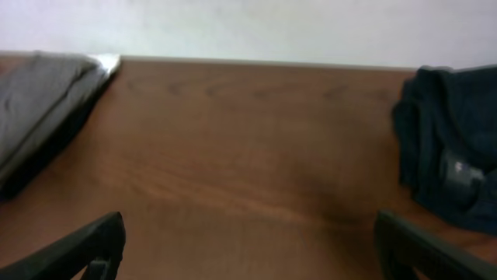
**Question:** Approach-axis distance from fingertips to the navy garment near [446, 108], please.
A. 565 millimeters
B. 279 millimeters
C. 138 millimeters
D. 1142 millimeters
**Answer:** B

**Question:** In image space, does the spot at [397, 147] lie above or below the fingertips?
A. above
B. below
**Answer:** A

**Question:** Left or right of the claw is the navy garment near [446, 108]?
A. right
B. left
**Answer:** A

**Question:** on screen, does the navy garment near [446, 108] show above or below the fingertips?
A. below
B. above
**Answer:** B

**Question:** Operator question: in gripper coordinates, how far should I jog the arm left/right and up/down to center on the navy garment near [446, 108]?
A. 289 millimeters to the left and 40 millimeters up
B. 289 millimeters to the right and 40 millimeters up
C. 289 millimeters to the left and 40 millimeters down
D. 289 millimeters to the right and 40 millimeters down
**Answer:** D

